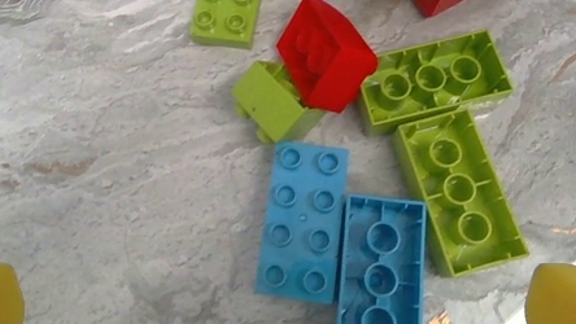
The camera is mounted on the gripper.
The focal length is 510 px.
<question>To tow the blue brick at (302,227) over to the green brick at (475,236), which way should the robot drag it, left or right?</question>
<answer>right</answer>
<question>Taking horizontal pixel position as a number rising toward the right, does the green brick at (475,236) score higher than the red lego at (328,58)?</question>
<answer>yes</answer>
